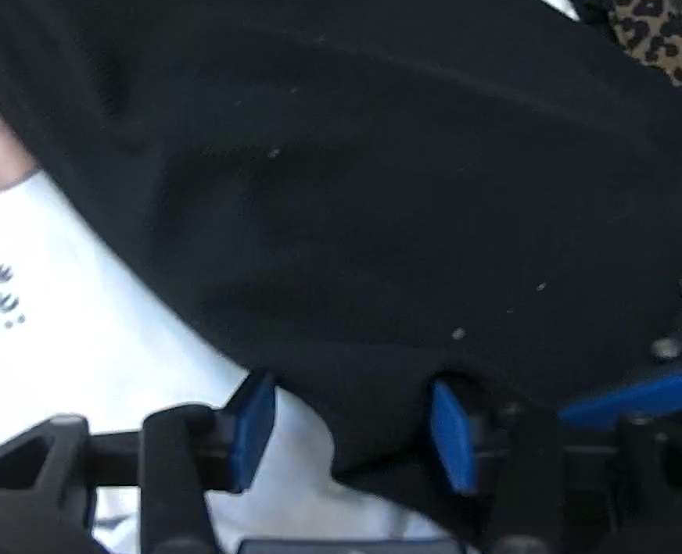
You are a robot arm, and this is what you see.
Between the surface at [300, 245] and the surface at [547, 494], the greater distance from the camera belongs to the surface at [300, 245].
For the surface at [510, 141] versus the surface at [44, 497], the deeper object is the surface at [510, 141].
The surface at [510, 141] and the surface at [433, 192] sit about 5 centimeters from each other.
